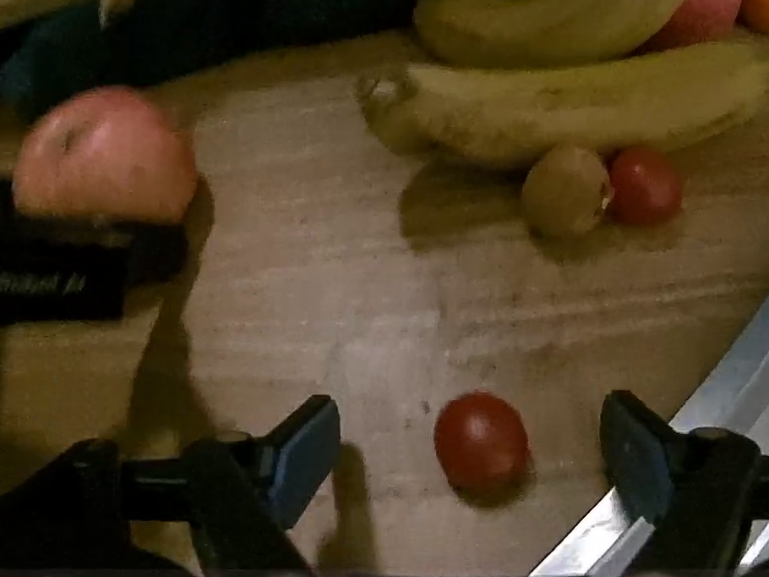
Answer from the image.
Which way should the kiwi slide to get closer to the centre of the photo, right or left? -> left
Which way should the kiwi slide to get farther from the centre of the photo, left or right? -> right
